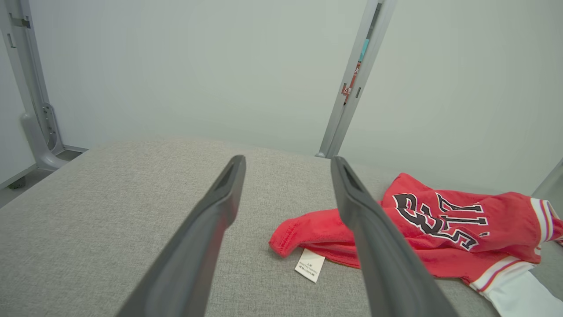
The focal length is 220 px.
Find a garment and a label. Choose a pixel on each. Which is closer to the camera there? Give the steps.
Garment: pixel (473, 234), depth ~ 27.8 cm
Label: pixel (309, 264), depth ~ 23.6 cm
Compare the depths: 23.6 < 27.8
Closer to the camera: label
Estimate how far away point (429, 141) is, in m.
0.79
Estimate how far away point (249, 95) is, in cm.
70.7
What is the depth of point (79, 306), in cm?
16.3
